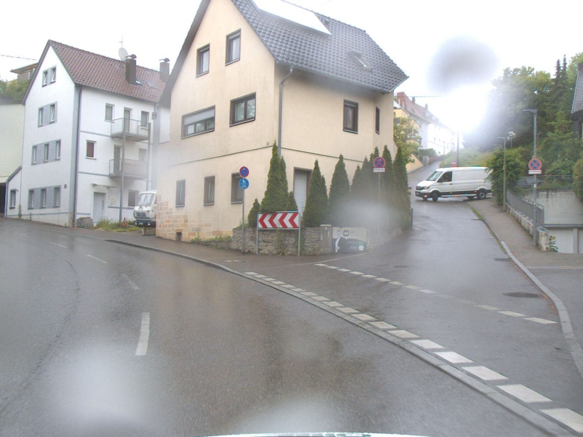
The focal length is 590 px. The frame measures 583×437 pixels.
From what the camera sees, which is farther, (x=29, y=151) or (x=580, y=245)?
(x=29, y=151)

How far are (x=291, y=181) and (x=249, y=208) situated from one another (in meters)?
2.08

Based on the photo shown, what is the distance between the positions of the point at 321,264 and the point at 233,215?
29.3 ft

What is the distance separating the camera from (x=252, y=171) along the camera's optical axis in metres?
24.4

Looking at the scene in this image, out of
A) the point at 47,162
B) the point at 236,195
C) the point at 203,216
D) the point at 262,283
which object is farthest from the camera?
the point at 47,162

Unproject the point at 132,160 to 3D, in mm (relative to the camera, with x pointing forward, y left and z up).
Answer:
(39117, 10550, 3686)

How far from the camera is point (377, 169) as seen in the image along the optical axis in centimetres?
2073

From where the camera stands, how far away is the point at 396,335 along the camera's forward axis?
25.2 ft

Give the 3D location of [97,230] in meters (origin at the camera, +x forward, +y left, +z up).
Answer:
(35.04, 11.53, -0.69)

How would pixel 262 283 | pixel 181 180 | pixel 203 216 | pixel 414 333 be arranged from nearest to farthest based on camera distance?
pixel 414 333 < pixel 262 283 < pixel 203 216 < pixel 181 180

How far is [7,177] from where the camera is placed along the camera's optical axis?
47.8 metres

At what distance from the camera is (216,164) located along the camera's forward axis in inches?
1048

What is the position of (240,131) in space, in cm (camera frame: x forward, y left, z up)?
(2524, 218, 357)

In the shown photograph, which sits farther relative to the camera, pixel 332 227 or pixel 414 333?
pixel 332 227

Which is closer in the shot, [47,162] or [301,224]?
[301,224]

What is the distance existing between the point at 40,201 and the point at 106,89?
8668mm

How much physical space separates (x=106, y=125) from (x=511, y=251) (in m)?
28.8

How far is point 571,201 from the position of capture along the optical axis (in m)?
36.6

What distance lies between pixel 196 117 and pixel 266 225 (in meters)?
8.91

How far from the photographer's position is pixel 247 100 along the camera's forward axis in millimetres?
25082

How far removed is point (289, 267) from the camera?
17.0m

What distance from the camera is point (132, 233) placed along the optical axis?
3292 centimetres

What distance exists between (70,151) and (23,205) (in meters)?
7.52
